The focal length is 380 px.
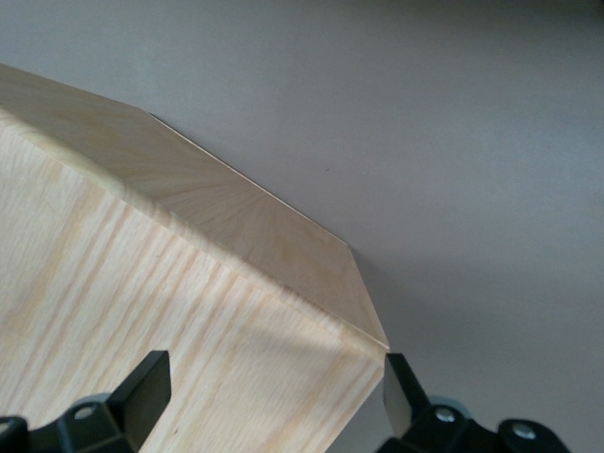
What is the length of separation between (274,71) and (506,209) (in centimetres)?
30.3

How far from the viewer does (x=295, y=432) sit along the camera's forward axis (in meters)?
0.20

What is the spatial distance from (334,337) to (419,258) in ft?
0.93

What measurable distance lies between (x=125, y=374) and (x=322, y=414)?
0.349 ft

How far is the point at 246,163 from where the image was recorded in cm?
42.4

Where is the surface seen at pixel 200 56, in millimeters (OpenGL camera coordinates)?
(-116, 182, -407)

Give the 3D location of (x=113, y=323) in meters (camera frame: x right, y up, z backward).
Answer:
(-0.100, -0.051, -0.193)

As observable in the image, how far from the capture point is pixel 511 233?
1.422 ft

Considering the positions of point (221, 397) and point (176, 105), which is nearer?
point (221, 397)

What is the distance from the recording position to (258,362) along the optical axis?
187 mm

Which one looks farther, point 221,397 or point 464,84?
point 464,84

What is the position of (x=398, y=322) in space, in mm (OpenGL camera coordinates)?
(110, -119, -452)

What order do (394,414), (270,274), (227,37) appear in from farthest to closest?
(227,37), (270,274), (394,414)

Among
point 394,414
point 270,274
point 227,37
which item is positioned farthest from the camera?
point 227,37

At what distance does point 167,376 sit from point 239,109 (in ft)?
1.10

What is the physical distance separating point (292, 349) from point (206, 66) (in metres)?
0.34

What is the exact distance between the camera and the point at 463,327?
0.45 meters

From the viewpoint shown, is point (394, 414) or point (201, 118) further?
point (201, 118)

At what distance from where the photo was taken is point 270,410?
0.19 meters

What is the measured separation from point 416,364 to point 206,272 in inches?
14.97

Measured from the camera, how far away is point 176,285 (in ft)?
0.60

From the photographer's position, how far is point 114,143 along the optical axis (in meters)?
0.22

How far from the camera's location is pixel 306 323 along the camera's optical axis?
7.09 inches
